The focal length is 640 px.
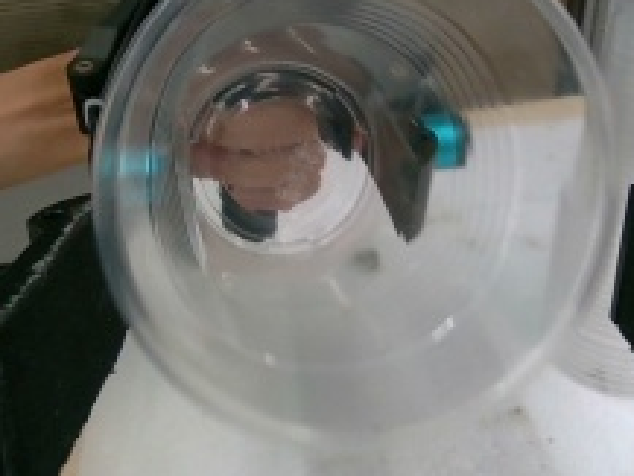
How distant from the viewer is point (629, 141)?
25.7cm

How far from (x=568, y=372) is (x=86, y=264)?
0.30 meters

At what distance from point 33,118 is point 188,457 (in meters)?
0.19

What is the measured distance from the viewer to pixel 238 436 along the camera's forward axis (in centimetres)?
31.1

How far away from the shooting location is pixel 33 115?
323 mm

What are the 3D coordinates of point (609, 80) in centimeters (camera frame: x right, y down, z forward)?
(12.0, -6.5, 25.9)

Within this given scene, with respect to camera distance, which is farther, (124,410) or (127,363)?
(127,363)

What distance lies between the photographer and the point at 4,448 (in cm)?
6.6

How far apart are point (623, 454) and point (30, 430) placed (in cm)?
28.4

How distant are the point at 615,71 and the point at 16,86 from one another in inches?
11.32

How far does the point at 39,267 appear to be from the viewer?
0.240 ft

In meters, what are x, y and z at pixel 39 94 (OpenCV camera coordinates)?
(-0.143, -0.074, 0.320)

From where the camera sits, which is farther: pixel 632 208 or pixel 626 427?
pixel 626 427

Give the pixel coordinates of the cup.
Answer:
[349, 176]

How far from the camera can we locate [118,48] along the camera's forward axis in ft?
0.59

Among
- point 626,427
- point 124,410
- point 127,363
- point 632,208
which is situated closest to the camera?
point 632,208

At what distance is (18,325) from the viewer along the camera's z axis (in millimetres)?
67

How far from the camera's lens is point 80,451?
30.9cm
